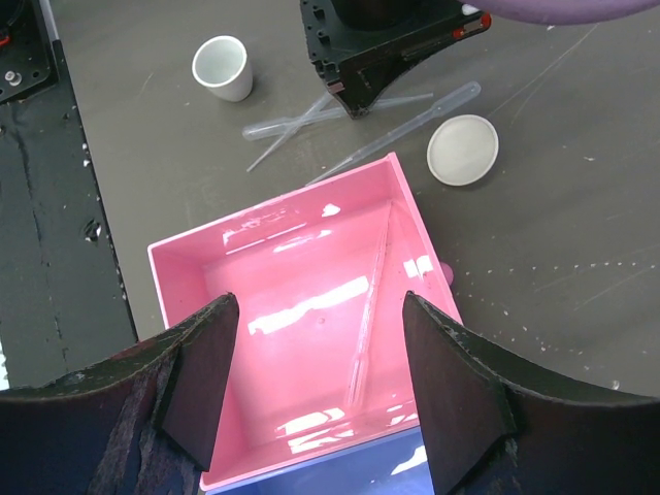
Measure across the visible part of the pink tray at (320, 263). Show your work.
Physical size ~ 14.9 cm
Edges: (266, 202), (345, 448)
Size in the image = sqrt((345 - 266)**2 + (448 - 202)**2) = 258 px
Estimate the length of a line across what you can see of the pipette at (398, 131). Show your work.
Physical size ~ 15.7 cm
Edges: (307, 184), (479, 86)
Size in the image = sqrt((479 - 307)**2 + (184 - 86)**2) = 198 px
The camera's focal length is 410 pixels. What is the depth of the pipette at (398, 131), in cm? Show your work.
Depth = focal length * physical size / size in the image = 410 * 15.7 / 198 = 32.5 cm
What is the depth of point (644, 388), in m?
0.260
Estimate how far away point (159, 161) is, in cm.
35.4
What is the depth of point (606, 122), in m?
0.297
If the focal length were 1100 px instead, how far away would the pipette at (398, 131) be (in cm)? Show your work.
Depth = focal length * physical size / size in the image = 1100 * 15.7 / 198 = 87.2 cm
